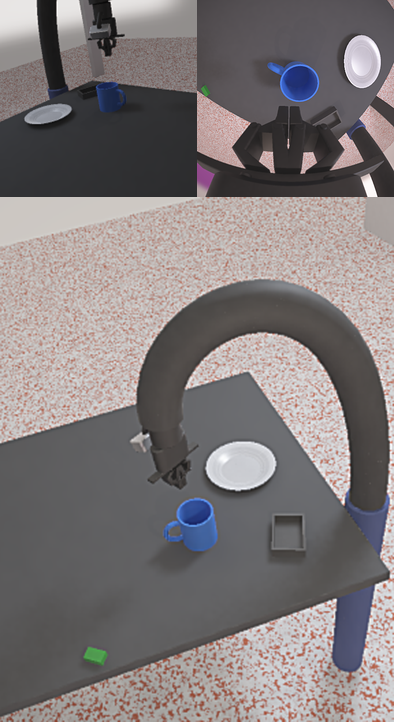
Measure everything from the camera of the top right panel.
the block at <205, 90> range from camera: 23.1 centimetres.
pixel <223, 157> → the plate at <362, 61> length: 285.6 centimetres.
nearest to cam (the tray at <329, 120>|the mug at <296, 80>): The mug.
